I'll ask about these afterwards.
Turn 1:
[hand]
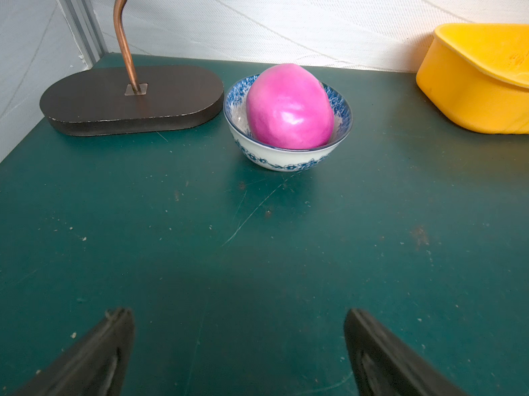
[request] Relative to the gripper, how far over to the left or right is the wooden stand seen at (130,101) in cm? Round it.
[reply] Left by 13cm.
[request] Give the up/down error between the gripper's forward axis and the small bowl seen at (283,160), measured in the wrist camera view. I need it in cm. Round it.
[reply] Up by 3cm.
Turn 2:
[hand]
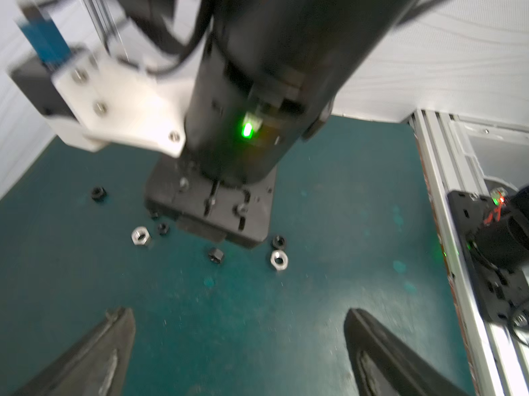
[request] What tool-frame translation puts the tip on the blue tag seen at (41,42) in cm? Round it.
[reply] Left by 8cm, up by 10cm, forward by 5cm.
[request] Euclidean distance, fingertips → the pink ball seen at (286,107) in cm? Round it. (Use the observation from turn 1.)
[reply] 14cm.
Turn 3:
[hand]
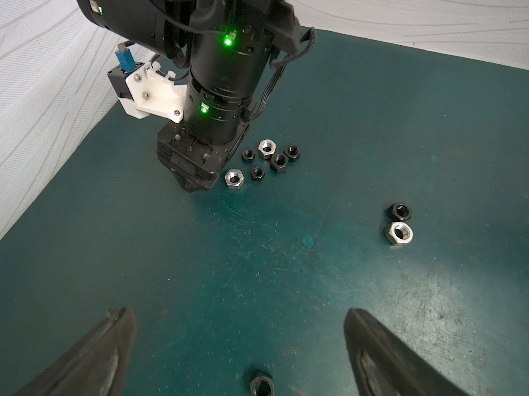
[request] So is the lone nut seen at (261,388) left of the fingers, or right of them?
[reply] Right.
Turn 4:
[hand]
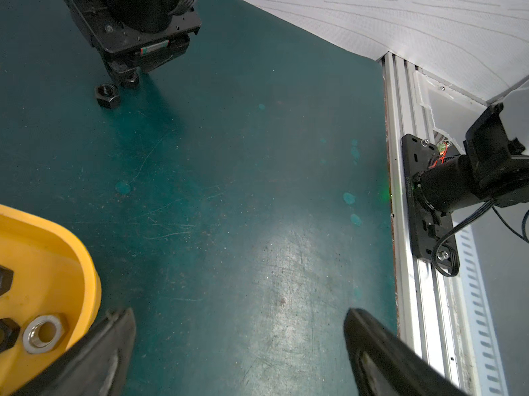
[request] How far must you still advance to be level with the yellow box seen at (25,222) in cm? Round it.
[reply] 6cm.
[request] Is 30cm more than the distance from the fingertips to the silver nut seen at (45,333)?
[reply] Yep.
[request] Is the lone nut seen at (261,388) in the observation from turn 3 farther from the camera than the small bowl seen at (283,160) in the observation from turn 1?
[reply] Yep.
